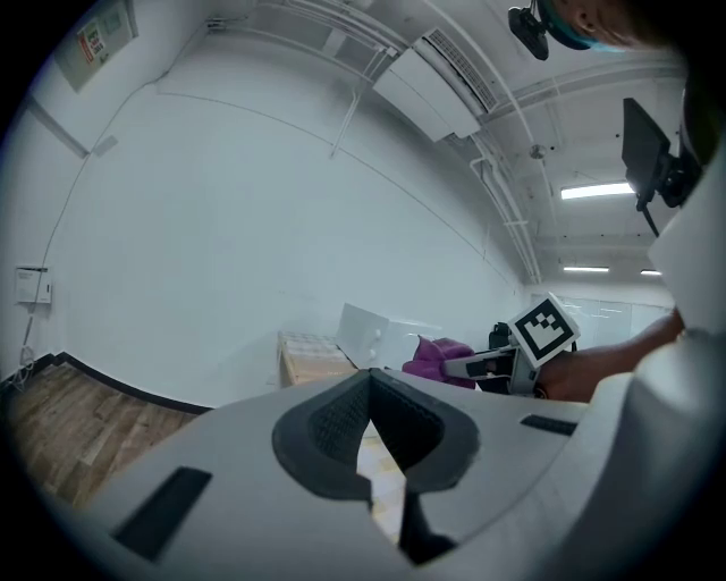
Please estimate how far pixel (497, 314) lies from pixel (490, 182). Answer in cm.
264 cm.

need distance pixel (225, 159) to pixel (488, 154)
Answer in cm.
241 cm.

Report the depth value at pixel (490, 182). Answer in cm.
165 cm.

